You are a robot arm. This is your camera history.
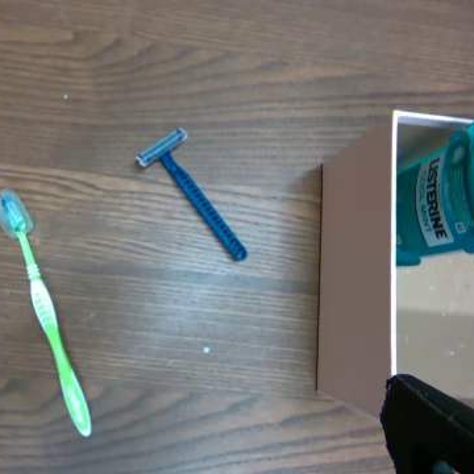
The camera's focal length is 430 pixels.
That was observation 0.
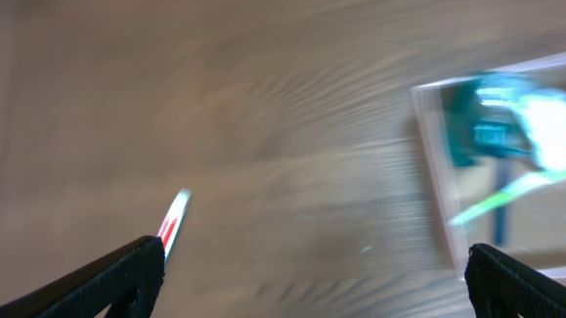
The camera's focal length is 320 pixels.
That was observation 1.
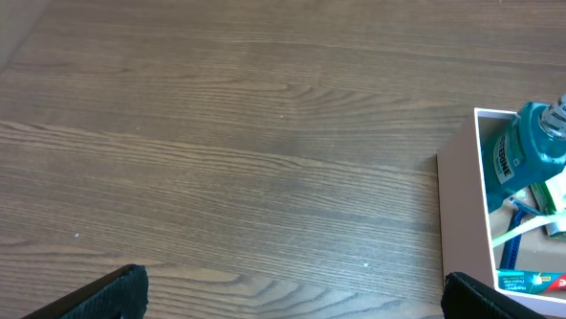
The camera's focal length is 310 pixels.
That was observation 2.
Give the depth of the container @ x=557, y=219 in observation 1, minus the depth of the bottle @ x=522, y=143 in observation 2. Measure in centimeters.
7.1

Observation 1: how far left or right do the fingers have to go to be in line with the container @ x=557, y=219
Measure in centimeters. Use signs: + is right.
+27.5

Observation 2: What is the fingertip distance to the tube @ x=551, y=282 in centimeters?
36.1

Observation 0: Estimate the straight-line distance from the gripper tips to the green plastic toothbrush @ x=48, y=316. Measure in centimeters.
23.3

